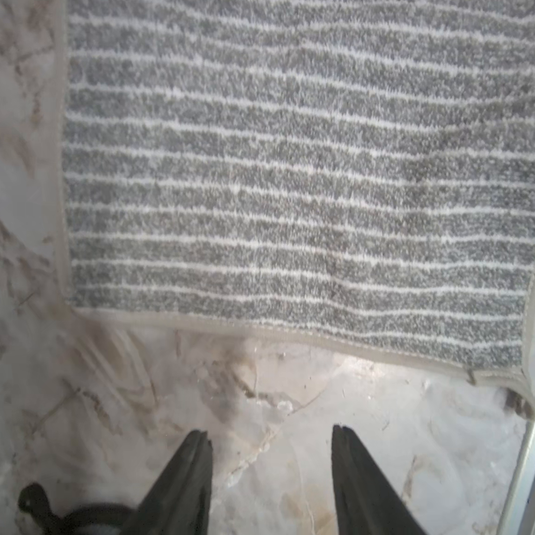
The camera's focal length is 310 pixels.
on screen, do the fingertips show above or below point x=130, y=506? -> In the image, the fingertips are above point x=130, y=506.
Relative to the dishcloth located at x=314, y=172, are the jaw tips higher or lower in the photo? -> The jaw tips are lower in the photo.
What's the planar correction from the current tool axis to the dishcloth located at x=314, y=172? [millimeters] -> You'd move 20 millimeters to the right and 58 millimeters up.
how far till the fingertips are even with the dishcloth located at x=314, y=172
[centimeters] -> 9.2 centimeters ahead.
